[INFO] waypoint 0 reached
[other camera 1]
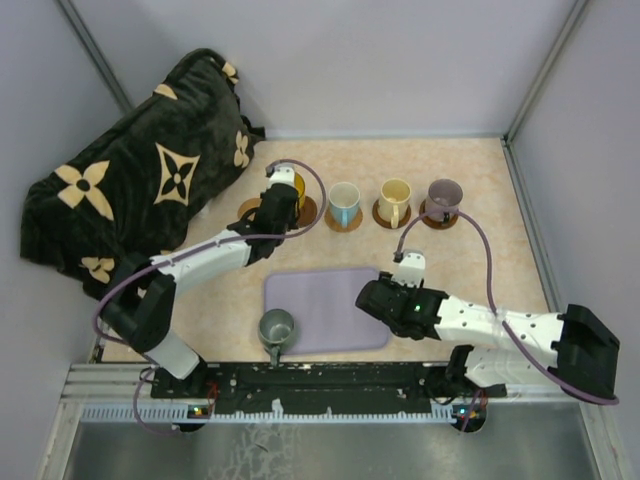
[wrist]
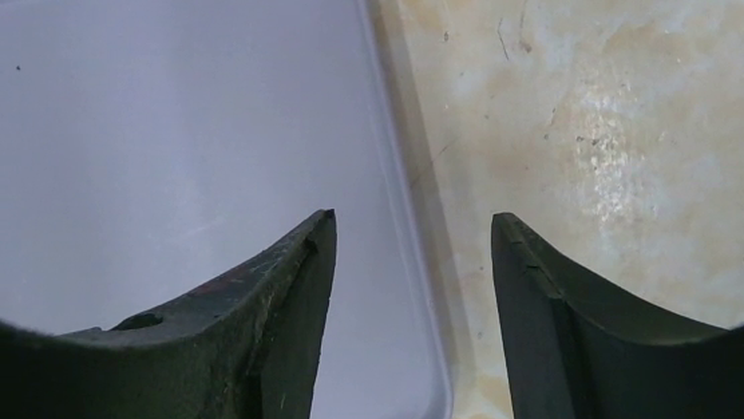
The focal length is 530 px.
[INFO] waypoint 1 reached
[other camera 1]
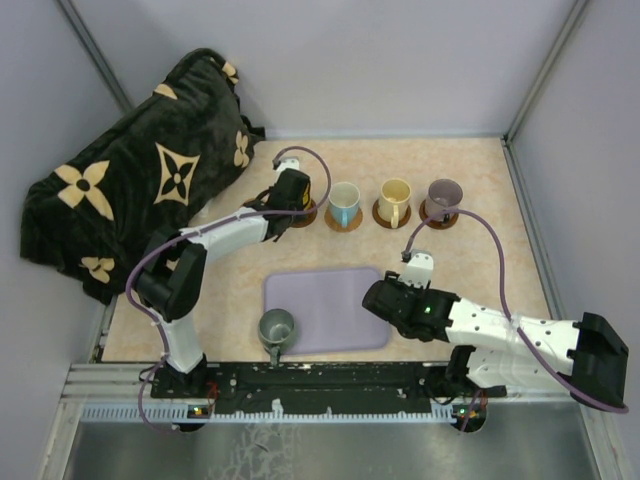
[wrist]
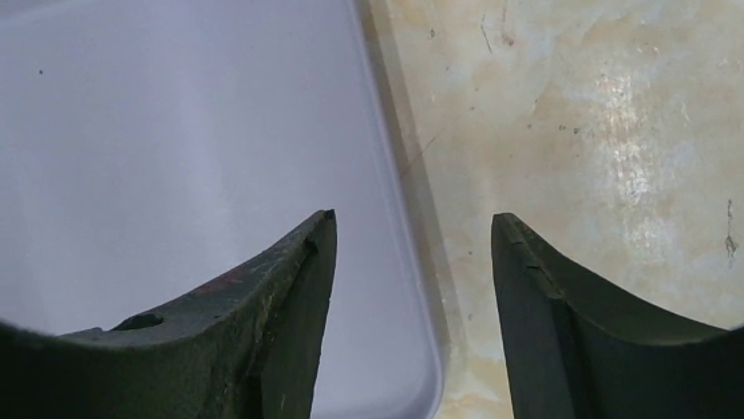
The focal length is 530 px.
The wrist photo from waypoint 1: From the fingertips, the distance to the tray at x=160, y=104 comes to 14.0 centimetres.
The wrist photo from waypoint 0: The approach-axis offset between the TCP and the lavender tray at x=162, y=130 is 6.2 centimetres.
